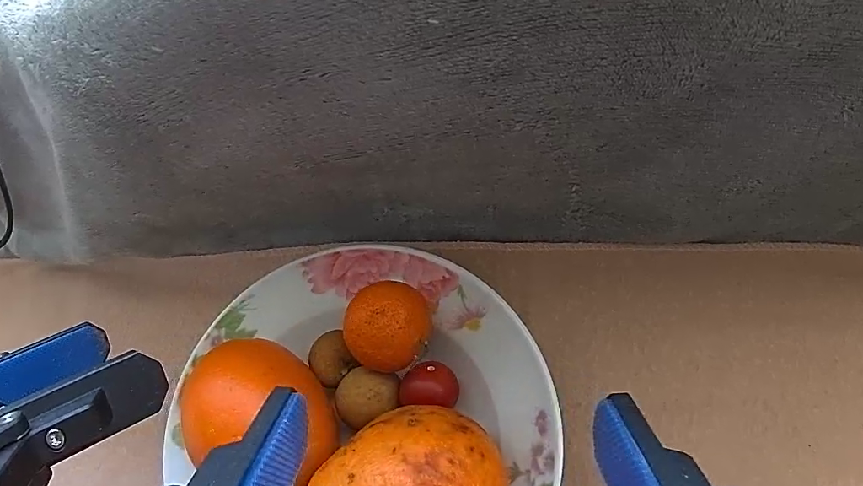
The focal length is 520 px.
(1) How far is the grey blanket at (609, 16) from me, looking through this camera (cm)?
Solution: roughly 11.7 centimeters
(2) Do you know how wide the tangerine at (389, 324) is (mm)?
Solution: roughly 34 millimeters
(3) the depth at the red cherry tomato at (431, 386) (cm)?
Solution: roughly 20.1 centimeters
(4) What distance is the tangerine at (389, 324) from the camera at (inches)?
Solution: roughly 7.8 inches
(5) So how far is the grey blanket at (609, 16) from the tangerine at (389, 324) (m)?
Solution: roughly 0.134 meters
